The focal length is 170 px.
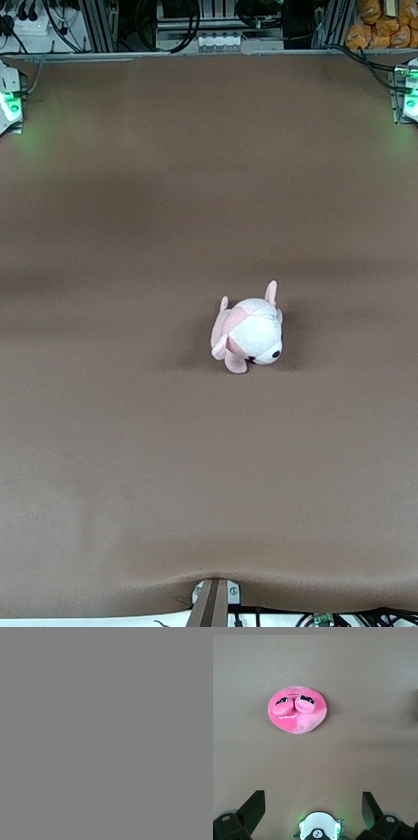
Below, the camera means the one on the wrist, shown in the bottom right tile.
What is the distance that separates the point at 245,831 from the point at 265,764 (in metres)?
0.62

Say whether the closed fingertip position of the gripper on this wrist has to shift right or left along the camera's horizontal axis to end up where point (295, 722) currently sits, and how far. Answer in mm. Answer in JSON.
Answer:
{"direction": "left", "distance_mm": 59}

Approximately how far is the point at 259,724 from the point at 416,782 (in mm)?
663

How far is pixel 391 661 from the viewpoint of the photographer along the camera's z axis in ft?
1.78

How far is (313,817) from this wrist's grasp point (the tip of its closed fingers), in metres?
0.61

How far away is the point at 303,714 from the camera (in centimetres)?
48.8

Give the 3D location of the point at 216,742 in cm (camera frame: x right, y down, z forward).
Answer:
(-39.7, 1.8, 68.4)

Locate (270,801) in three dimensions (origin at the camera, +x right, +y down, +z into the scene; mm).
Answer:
(-196, 281, 729)

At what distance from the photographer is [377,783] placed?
65.7 cm

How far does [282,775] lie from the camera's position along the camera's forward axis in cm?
69.1

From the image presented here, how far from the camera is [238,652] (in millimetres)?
591

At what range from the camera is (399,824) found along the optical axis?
0.10 metres

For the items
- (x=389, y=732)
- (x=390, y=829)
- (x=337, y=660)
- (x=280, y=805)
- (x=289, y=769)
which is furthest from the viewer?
(x=280, y=805)

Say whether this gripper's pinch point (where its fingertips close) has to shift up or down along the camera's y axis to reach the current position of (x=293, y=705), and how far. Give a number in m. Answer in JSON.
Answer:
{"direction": "up", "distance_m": 0.150}

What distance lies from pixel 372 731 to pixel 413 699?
0.18 meters

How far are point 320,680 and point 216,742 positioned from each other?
1.575 feet

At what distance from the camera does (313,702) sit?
1.515 feet

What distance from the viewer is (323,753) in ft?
2.13

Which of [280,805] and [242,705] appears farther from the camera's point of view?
[280,805]

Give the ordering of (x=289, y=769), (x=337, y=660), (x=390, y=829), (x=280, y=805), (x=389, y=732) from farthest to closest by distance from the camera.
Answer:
(x=280, y=805) → (x=289, y=769) → (x=389, y=732) → (x=337, y=660) → (x=390, y=829)

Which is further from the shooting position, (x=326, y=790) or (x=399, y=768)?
(x=326, y=790)

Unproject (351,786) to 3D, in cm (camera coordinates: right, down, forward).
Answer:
(15.0, 20.1, 67.1)

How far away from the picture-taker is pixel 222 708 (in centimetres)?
64.8

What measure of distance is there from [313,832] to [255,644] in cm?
74.8

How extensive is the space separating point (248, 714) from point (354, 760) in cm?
44.4

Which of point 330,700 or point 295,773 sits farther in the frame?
point 295,773

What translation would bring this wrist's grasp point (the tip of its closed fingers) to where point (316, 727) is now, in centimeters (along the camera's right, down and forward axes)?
(0.4, -10.2, 46.3)
